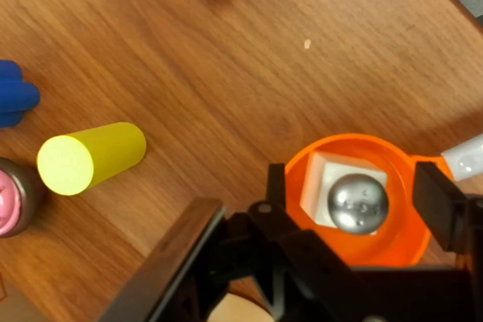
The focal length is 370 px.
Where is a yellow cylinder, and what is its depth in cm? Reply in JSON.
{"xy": [83, 156], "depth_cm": 18.8}
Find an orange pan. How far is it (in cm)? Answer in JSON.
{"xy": [392, 248], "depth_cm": 22.6}
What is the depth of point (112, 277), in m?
0.261
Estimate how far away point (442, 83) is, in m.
0.218
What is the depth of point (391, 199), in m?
0.226
